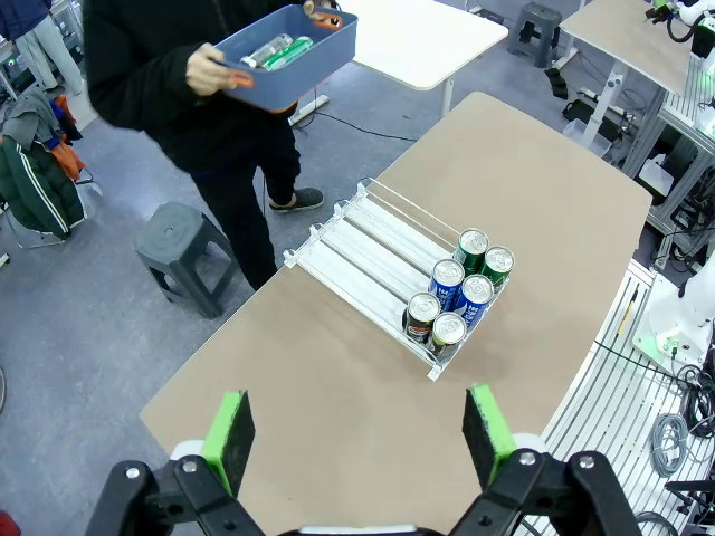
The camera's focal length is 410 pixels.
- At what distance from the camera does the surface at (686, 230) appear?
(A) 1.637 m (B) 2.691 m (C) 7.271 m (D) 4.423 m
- (A)
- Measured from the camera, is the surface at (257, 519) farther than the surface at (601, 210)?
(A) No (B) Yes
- (A)
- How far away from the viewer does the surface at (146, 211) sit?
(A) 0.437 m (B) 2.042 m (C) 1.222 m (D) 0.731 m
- (B)
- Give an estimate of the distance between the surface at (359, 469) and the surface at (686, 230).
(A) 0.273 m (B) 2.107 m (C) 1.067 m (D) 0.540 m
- (B)
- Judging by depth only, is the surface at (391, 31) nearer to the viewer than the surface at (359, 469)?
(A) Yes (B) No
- (B)
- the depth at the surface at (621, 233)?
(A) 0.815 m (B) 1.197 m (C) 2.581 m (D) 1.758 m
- (A)
